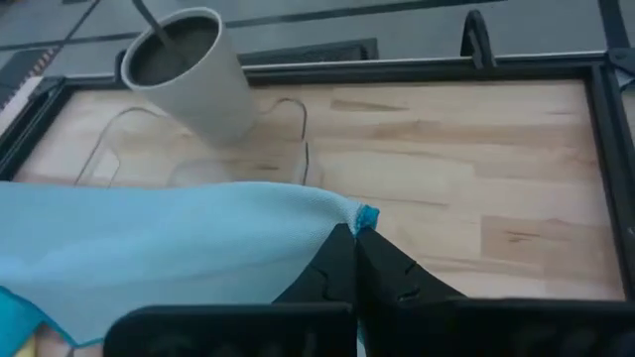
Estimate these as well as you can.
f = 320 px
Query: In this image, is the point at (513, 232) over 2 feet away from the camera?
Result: Nope.
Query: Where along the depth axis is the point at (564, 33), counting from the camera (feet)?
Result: Around 4.9 feet.
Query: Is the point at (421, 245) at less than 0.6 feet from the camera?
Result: Nope.
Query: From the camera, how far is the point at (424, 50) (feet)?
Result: It's 5.4 feet away.
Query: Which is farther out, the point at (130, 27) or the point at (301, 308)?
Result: Farther: the point at (130, 27)
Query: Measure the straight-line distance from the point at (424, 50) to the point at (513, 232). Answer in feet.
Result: I'd say 5.1 feet.
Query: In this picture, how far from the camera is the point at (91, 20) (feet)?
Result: Somewhere near 9.4 feet.
